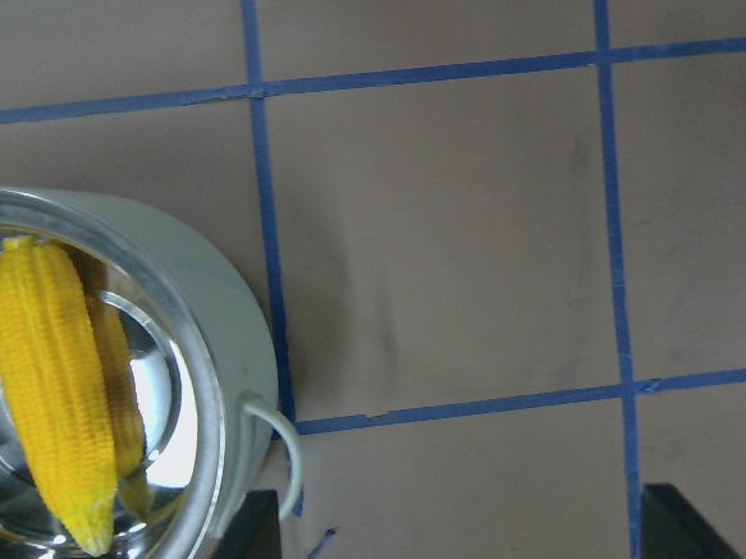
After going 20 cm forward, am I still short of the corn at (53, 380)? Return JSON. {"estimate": false}
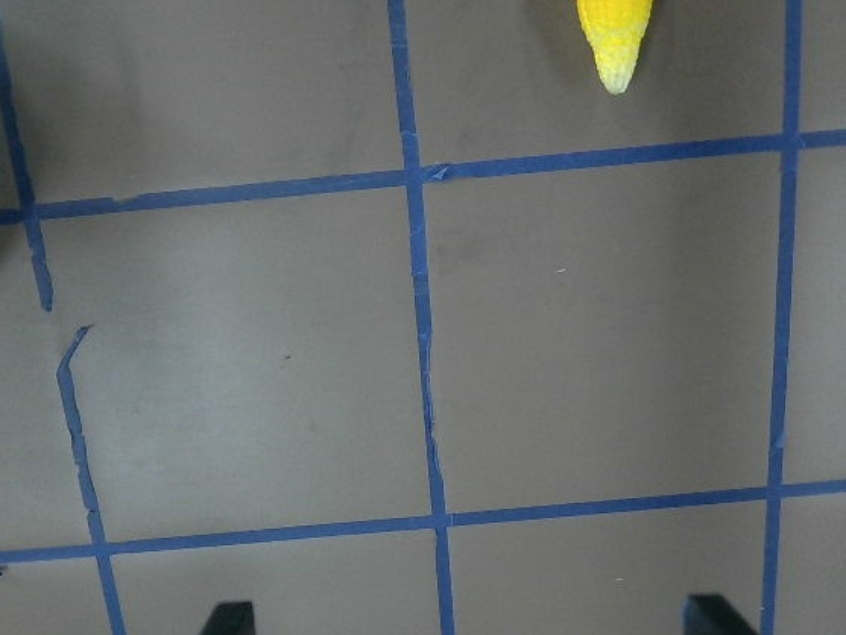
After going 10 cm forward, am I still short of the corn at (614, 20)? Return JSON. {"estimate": true}
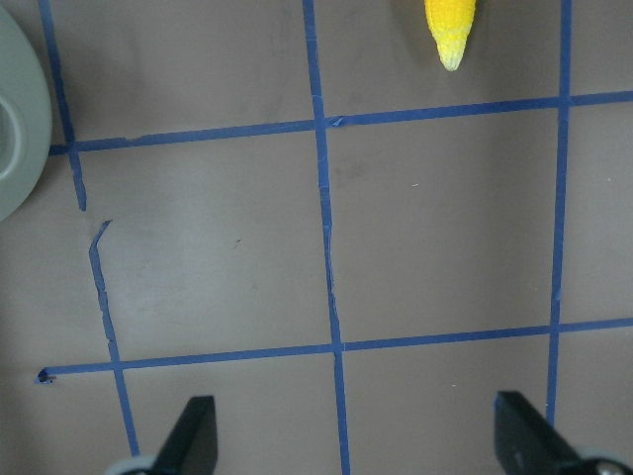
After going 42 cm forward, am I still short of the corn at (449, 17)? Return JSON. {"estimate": false}
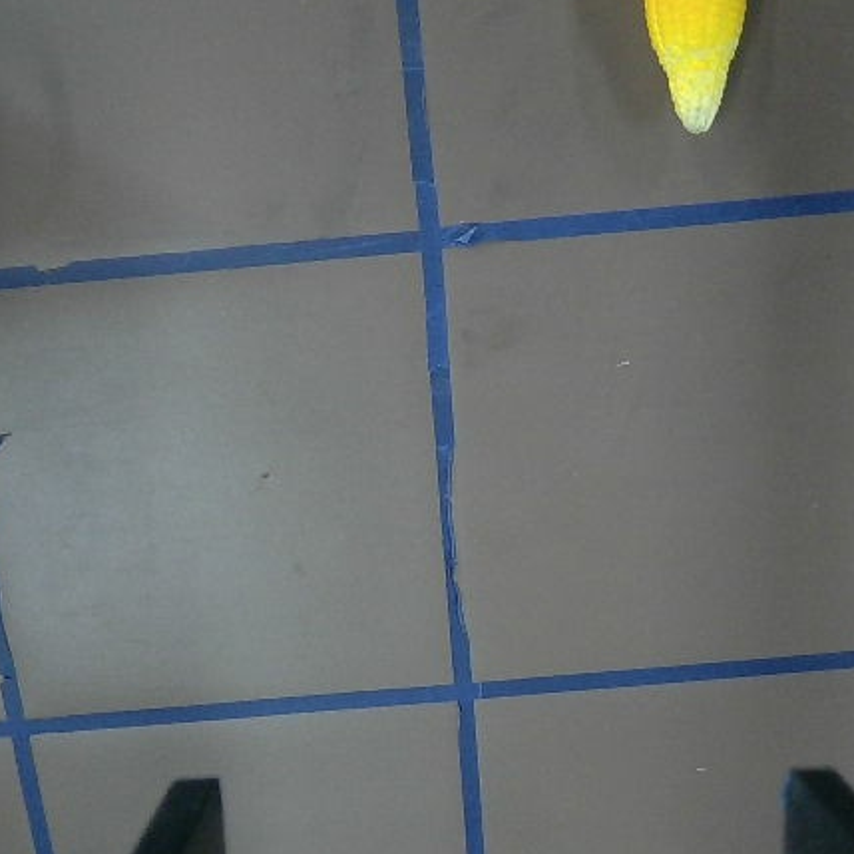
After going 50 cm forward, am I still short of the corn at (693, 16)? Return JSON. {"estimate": false}
